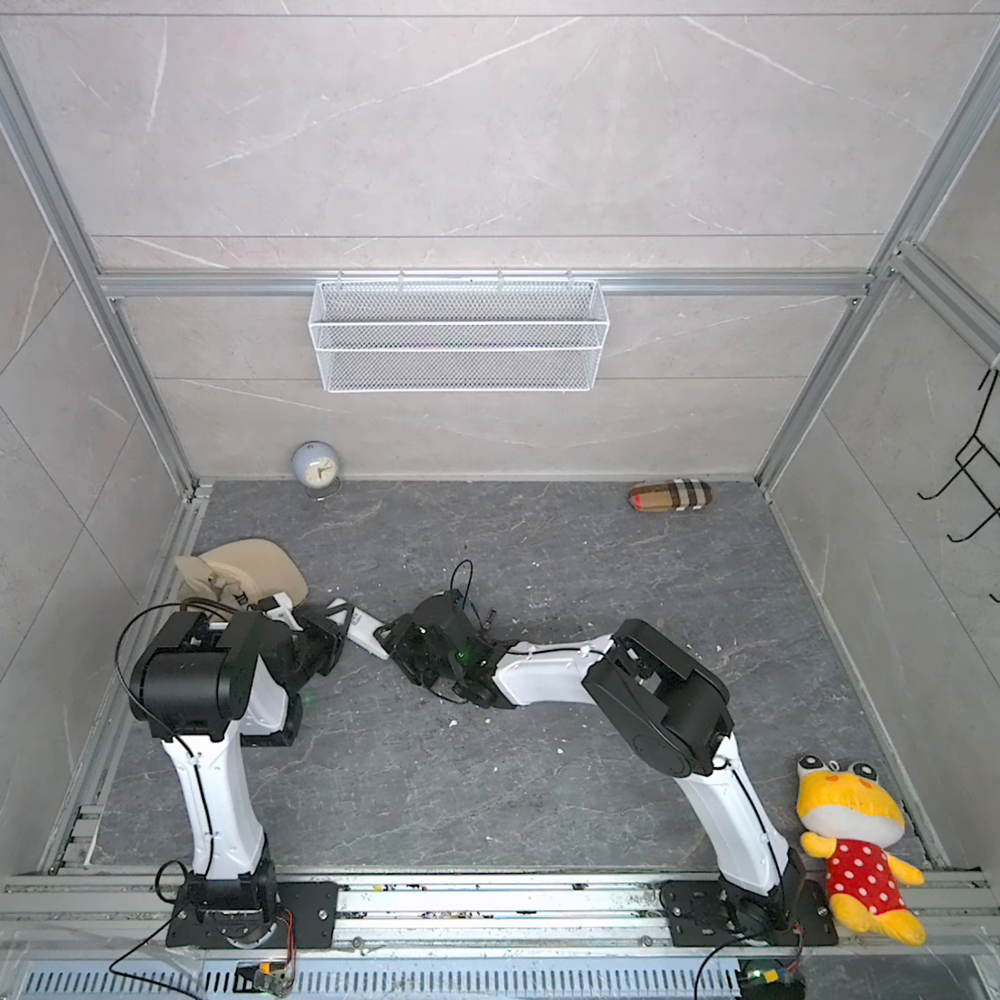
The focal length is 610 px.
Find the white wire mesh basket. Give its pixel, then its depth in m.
(357, 346), 0.953 m
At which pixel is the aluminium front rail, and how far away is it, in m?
(31, 912), 0.763 m
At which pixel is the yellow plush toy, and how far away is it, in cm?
(851, 820), 76.6 cm
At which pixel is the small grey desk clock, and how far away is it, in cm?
(315, 465), 116.1 cm
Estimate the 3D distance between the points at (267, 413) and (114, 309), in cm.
29.0
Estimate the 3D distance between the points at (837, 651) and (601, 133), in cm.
89.9
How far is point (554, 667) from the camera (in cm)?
65.0
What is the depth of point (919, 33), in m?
0.721
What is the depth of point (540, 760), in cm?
87.6
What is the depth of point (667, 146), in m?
0.805
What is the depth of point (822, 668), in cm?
97.5
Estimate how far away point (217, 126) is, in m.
0.781
